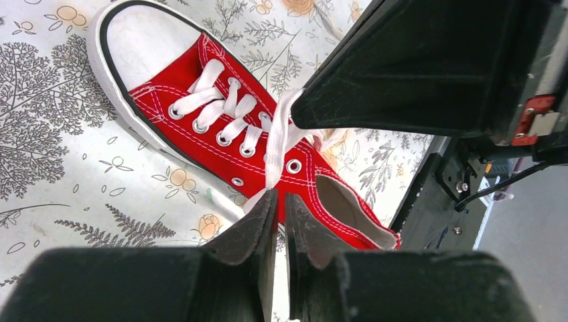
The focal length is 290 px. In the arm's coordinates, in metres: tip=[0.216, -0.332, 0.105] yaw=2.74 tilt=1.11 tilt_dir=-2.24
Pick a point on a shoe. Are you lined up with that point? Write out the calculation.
Shoe: pixel (186, 95)
Where the gripper would land, going straight down: (228, 205)
Offset right in the image ~ -0.044 m
Offset up in the image ~ 0.064 m
Image right, in the arm's axes = (cos(yaw), sin(yaw)) = (cos(2.74), sin(2.74)) = (-0.920, 0.391)
Image up, in the arm's axes = (-sin(yaw), cos(yaw)) = (-0.391, -0.920)
Move = offset right * image right + offset up * image up = -0.044 * (-0.920, 0.391) + 0.064 * (-0.391, -0.920) = (0.015, -0.076) m
Target = tip + move = (0.216, -0.332) + (0.015, -0.076) = (0.231, -0.408) m
Length of the move = sqrt(0.015**2 + (-0.076)**2) = 0.077 m
Lined up (within 0.02 m)? 0.077 >= 0.02, so no
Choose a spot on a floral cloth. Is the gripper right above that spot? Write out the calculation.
Floral cloth: pixel (97, 192)
Where the gripper would land, going straight down: (228, 205)
Offset right in the image ~ -0.090 m
Offset up in the image ~ 0.006 m
Image right, in the arm's axes = (cos(yaw), sin(yaw)) = (cos(2.74), sin(2.74)) = (-0.920, 0.391)
Image up, in the arm's axes = (-sin(yaw), cos(yaw)) = (-0.391, -0.920)
Move = offset right * image right + offset up * image up = -0.090 * (-0.920, 0.391) + 0.006 * (-0.391, -0.920) = (0.080, -0.041) m
Target = tip + move = (0.216, -0.332) + (0.080, -0.041) = (0.296, -0.373) m
Length of the move = sqrt(0.080**2 + (-0.041)**2) = 0.090 m
Lined up (within 0.02 m)? 0.090 >= 0.02, so no
